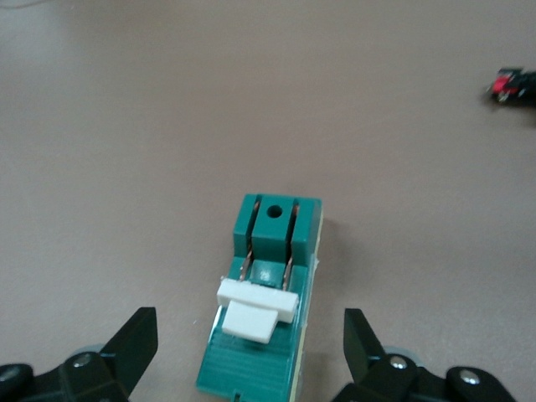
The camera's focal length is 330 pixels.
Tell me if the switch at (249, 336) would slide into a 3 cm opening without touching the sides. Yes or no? yes
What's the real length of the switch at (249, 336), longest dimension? around 2.3 cm
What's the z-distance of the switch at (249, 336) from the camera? around 14.5 cm
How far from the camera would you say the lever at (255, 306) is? around 15.3 cm
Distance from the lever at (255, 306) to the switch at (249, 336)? around 1.3 cm
